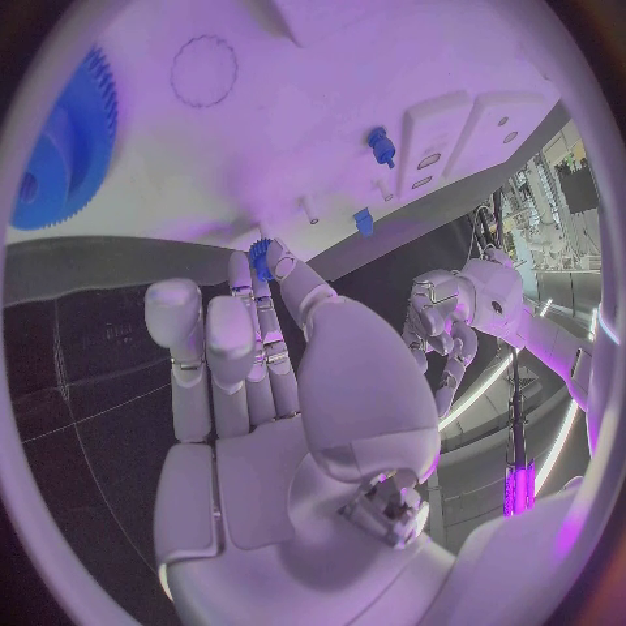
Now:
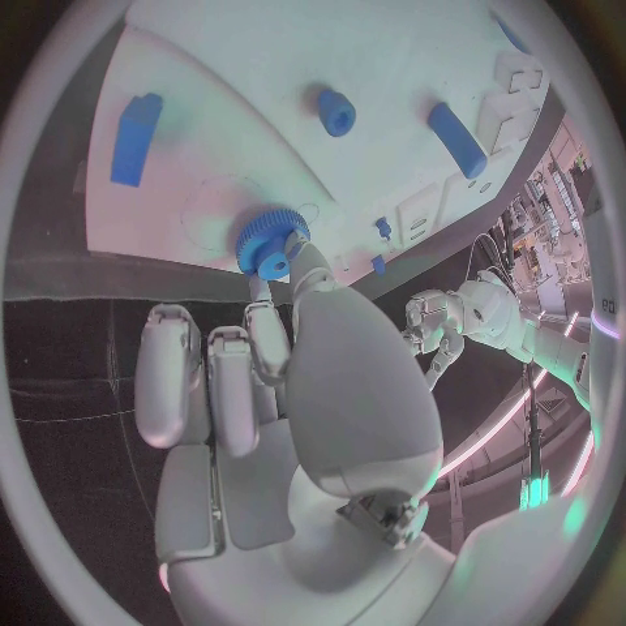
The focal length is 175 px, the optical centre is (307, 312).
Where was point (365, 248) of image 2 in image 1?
[348, 190]
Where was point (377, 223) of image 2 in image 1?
[371, 138]
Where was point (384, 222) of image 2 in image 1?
[383, 137]
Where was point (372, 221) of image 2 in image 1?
[362, 130]
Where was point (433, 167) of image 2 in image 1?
[471, 55]
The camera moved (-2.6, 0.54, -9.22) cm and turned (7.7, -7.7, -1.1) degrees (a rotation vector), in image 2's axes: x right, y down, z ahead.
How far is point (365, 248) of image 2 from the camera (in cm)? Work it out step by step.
In image 1: (348, 190)
Lens distortion: too large to triangulate
Depth ≈ 24.1 cm
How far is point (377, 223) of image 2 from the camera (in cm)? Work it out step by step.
In image 1: (371, 138)
Lens distortion: too large to triangulate
Depth ≈ 18.5 cm
